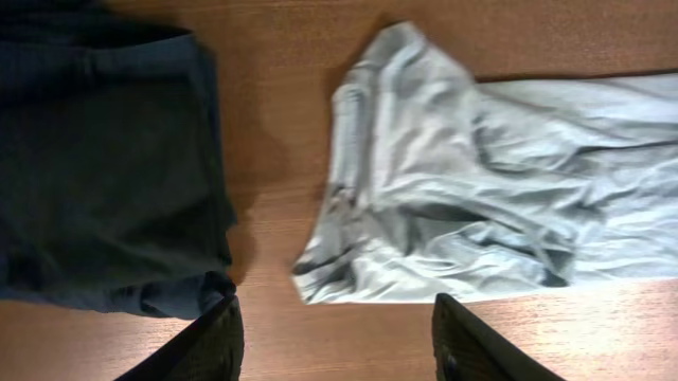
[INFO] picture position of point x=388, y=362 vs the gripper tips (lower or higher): lower
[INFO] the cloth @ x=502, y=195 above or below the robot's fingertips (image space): above
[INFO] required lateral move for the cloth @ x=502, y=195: right
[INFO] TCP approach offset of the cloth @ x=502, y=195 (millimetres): 193
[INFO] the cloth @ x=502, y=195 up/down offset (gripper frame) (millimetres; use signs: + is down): 61
